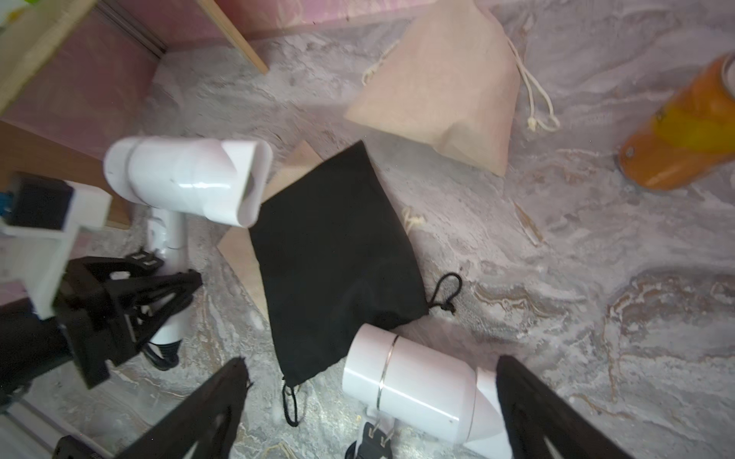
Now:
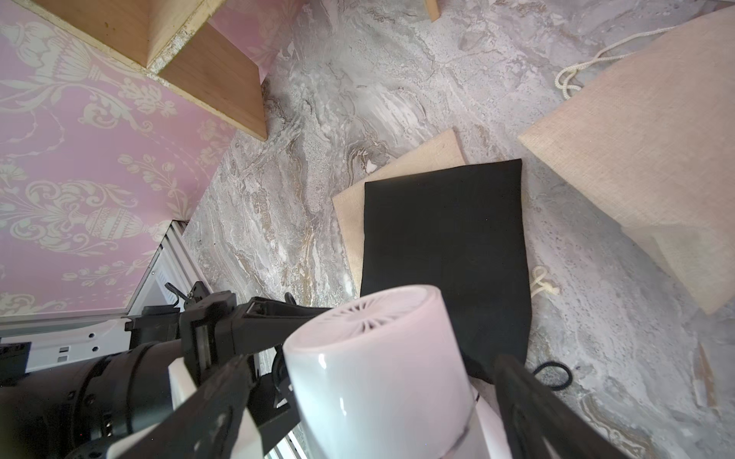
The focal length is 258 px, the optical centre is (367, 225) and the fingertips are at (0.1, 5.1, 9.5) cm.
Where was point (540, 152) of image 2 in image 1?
[361, 119]
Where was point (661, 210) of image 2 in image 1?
[441, 120]
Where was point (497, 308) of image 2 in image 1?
[387, 257]
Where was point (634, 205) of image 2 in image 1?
[428, 125]
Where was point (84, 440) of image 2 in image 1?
out of view
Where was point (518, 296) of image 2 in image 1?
[399, 241]
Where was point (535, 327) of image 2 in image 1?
[421, 257]
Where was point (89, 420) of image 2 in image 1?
out of view
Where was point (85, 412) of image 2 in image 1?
out of view
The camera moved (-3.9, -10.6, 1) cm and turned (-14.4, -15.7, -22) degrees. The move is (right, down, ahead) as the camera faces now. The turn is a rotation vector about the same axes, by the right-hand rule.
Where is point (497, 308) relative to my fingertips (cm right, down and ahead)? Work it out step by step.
Match in image 1: (387, 257)
Lens distortion: small
Without the rotation = (387, 257) rotated by (14.4, 15.7, 22) degrees = (458, 213)
Shift in y = 213 − 308 = -95 px
Pixels from centre = 213 − 225 = -12 px
Depth = (focal length × move down − pixels from centre × move ahead) ÷ shift = (258 × (-10.6) − (-12) × 1) ÷ (-95) = (-2734.8 − (-12)) ÷ (-95) = -2722.8 ÷ (-95) = 28.7 cm
Right of the camera ≈ 14.5 cm
Down from the camera ≈ 8.6 cm
From the fingertips = (right, down, depth) − fingertips = (14.5, 8.6, 28.7) − (0.1, 5.1, 9.5) = (14.4, 3.5, 19.2) cm
Between the fingers? no
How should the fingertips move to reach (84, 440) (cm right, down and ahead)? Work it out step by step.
Match in image 1: out of view, so can't triangulate
Depth by eye ≈ 14.3 cm
Right of the camera ≈ -15.8 cm
Down from the camera ≈ 11.1 cm
From the fingertips = (right, down, depth) − fingertips = (-15.8, 11.1, 14.3) − (0.1, 5.1, 9.5) = (-15.9, 6.0, 4.8) cm
Between the fingers? no
